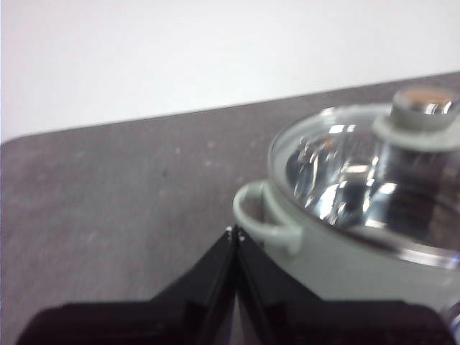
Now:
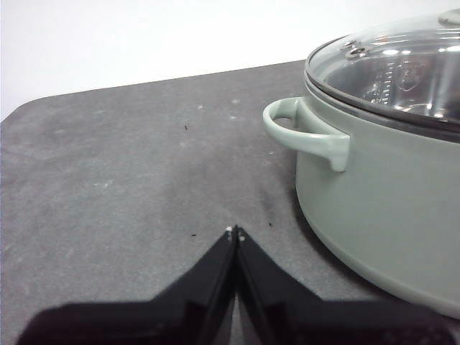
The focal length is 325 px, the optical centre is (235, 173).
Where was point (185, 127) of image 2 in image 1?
[164, 173]
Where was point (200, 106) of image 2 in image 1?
[178, 150]
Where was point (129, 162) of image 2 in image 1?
[112, 212]
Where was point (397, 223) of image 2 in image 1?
hidden
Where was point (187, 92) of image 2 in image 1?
[165, 133]
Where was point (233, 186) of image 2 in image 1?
[209, 239]
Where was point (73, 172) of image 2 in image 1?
[58, 222]
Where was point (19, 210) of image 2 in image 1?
[8, 265]
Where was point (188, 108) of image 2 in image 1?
[166, 152]
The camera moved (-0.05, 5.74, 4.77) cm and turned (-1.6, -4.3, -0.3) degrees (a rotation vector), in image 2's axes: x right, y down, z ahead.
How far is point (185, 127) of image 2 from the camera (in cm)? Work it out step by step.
Match in image 1: (164, 173)
Lens distortion: small
With the camera's turn undone = (164, 173) rotated by (1.6, 4.3, 0.3) degrees = (189, 164)
Parallax in y = 164 - 127 = 37 px
Pixels from centre = 164 - 173 = -9 px
Depth = (focal length · move down - pixels from centre · move ahead) / parallax = (325 · 5.74 - (-9) · 4.77) / 37 = (1865.5 - (-42.93)) / 37 = 1908.43 / 37 = 51.6 cm
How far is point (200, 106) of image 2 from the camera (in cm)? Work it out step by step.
Match in image 1: (178, 150)
Lens distortion: small
With the camera's turn undone = (178, 150) rotated by (1.6, 4.3, 0.3) degrees = (203, 141)
Parallax in y = 141 - 106 = 35 px
Pixels from centre = 141 - 173 = -32 px
Depth = (focal length · move down - pixels from centre · move ahead) / parallax = (325 · 5.74 - (-32) · 4.77) / 35 = (1865.5 - (-152.64)) / 35 = 2018.14 / 35 = 57.7 cm
